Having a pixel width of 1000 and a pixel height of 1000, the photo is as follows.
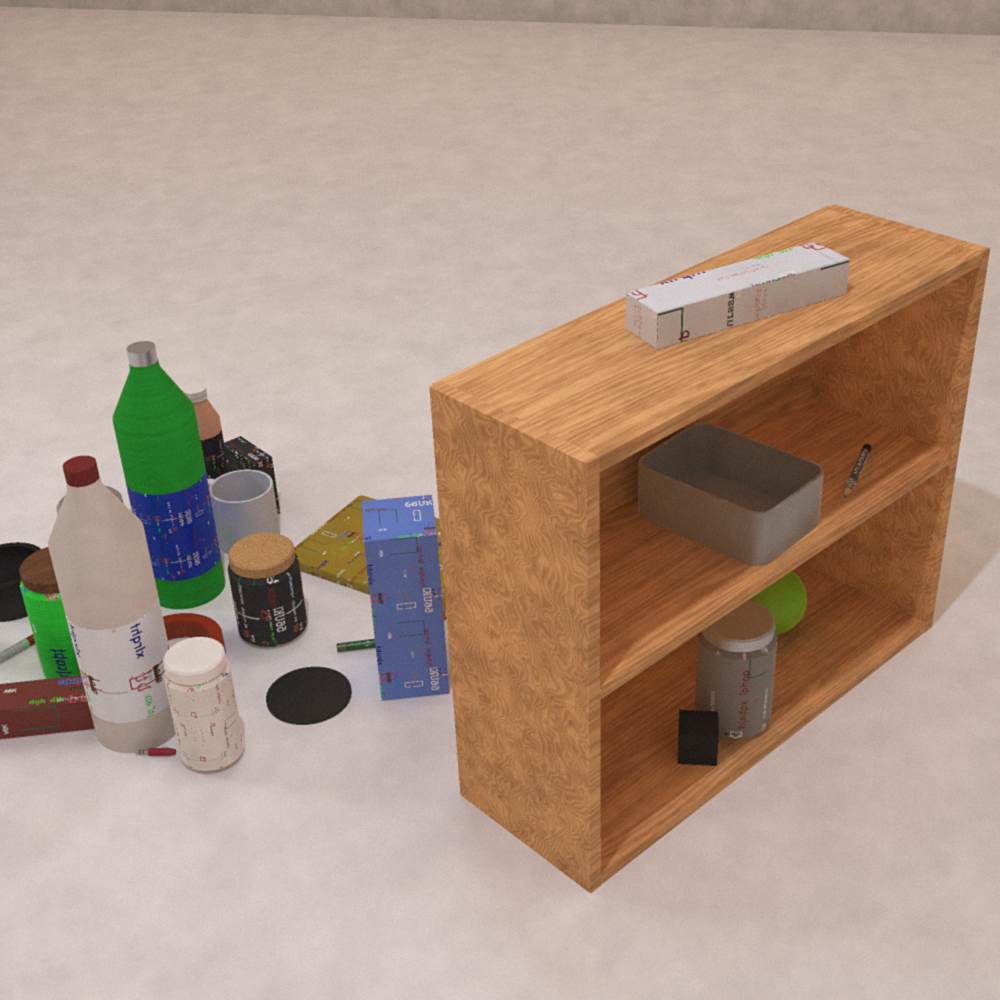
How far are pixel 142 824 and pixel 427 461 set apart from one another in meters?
0.695

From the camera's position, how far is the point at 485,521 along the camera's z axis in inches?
44.02

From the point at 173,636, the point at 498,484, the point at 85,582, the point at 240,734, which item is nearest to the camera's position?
the point at 498,484

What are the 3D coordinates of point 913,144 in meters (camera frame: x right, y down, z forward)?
(0.844, -0.726, 2.865)

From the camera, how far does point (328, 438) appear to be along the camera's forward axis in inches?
75.98

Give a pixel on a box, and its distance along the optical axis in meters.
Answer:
(735, 294), 1.155 meters

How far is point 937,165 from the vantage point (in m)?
2.754

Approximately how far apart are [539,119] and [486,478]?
218.0cm

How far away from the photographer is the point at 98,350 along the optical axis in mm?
2197

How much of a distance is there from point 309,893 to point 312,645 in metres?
0.357

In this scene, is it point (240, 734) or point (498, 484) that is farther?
point (240, 734)

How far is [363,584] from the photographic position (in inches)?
63.54

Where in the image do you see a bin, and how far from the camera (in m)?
(735, 481), 1.359 m

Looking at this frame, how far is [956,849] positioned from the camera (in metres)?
1.252

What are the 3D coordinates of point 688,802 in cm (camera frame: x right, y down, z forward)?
(17.4, 28.0, 129.7)

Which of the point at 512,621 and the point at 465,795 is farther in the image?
the point at 465,795

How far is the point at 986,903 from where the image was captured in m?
1.199

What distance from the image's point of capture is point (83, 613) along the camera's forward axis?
131.3 cm

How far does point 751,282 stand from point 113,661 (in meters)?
0.691
